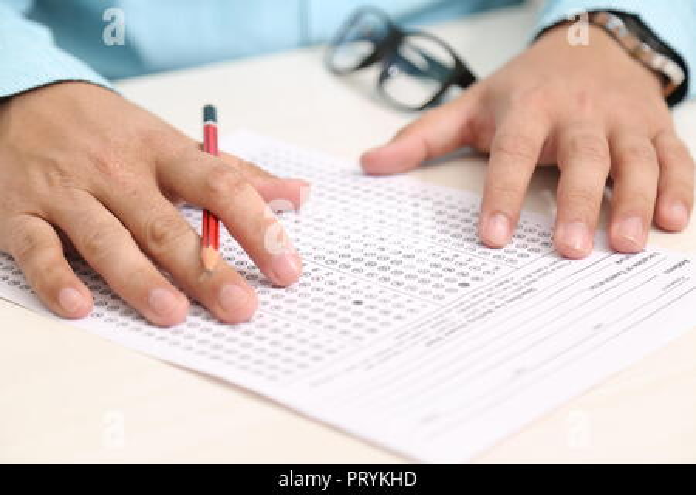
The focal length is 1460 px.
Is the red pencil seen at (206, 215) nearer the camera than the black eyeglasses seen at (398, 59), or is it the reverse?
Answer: the red pencil
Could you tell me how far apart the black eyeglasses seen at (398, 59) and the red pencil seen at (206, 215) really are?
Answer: about 27.9 centimeters
